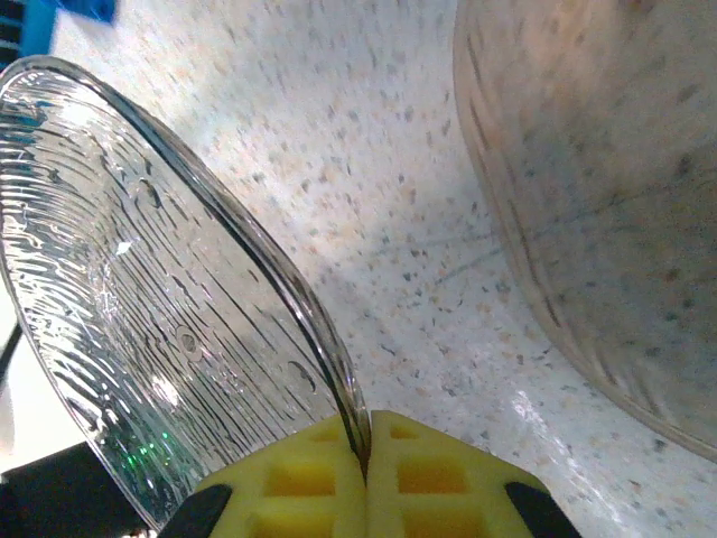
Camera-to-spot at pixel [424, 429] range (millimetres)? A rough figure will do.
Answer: 80 mm
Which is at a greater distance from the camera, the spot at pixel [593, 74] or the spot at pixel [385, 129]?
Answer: The spot at pixel [385, 129]
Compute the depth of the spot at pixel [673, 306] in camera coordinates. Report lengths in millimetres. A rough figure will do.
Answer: 97 mm
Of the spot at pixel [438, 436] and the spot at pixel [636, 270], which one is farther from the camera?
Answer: The spot at pixel [636, 270]
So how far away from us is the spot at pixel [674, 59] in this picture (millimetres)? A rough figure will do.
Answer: 92 mm
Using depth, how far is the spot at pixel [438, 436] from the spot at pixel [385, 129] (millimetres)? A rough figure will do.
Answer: 96 mm
